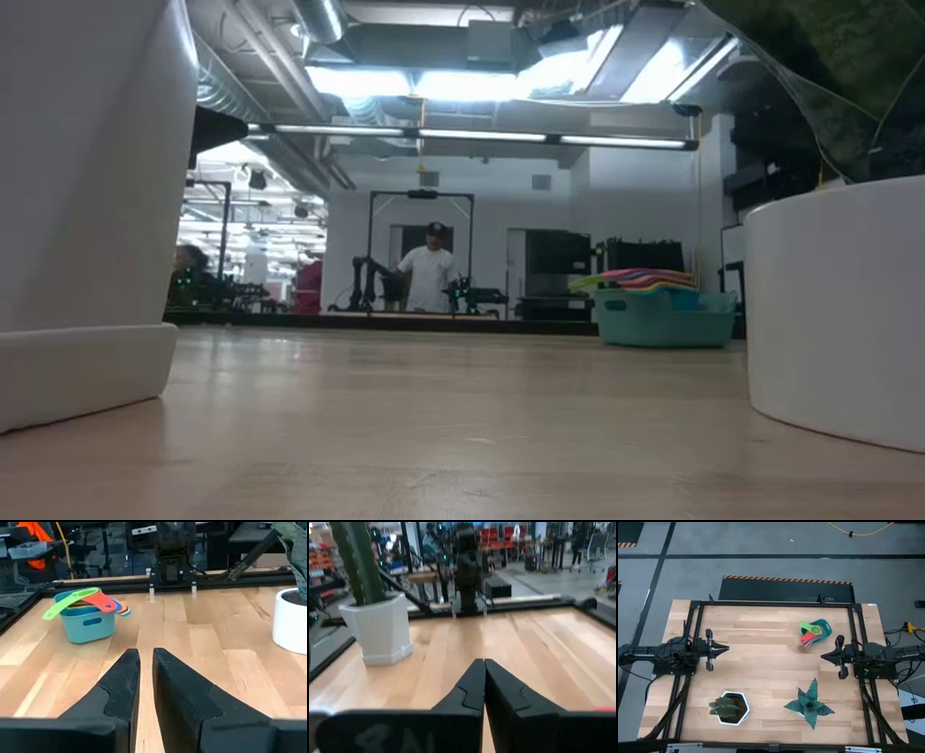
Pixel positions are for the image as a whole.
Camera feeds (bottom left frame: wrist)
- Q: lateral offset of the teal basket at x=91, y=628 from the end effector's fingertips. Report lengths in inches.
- From here, 2.3 inches left.
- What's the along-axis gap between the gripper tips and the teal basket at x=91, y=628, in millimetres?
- That'd be 368 millimetres.
